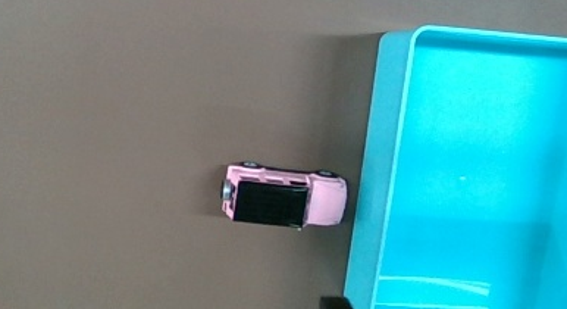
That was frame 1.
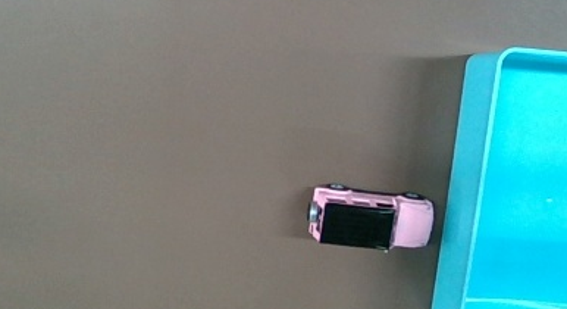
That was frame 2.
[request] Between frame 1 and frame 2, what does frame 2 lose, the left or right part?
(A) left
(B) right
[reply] (B) right
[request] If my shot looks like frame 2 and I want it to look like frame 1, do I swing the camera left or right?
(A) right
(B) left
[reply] (A) right
